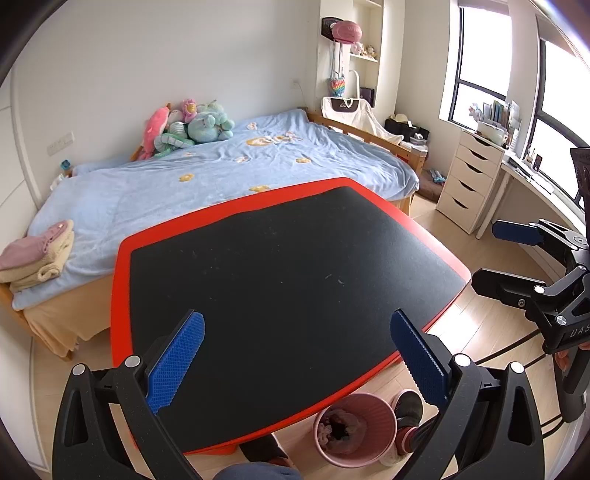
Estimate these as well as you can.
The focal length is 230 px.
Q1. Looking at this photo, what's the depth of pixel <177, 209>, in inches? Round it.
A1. 26 in, roughly.

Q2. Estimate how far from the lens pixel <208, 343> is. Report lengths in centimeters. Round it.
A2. About 31 cm from the camera.

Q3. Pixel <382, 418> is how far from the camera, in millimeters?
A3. Roughly 458 mm.

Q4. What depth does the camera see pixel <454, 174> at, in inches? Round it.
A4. 50 in or so.

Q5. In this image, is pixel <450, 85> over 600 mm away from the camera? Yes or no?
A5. yes

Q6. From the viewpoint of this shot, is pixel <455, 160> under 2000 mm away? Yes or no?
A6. yes

